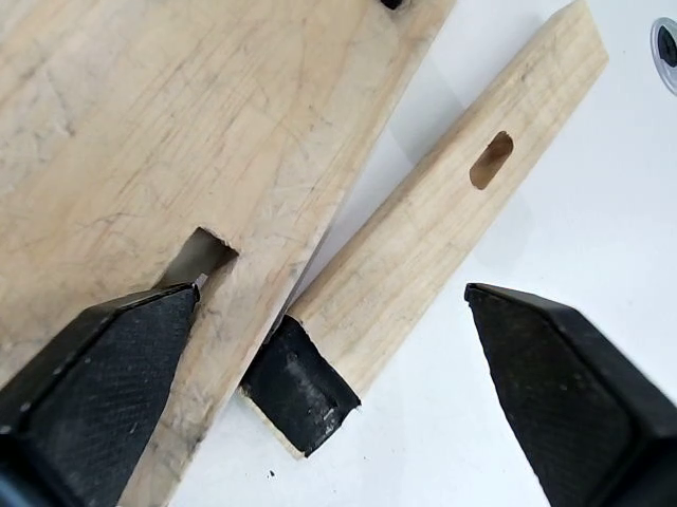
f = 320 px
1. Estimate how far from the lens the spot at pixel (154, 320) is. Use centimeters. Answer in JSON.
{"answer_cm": 7.5}
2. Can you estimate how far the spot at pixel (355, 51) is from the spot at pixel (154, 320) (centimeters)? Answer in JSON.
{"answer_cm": 10.7}
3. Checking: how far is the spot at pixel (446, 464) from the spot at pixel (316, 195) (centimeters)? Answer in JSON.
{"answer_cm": 12.7}
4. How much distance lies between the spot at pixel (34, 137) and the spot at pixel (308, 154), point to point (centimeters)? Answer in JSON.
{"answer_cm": 7.4}
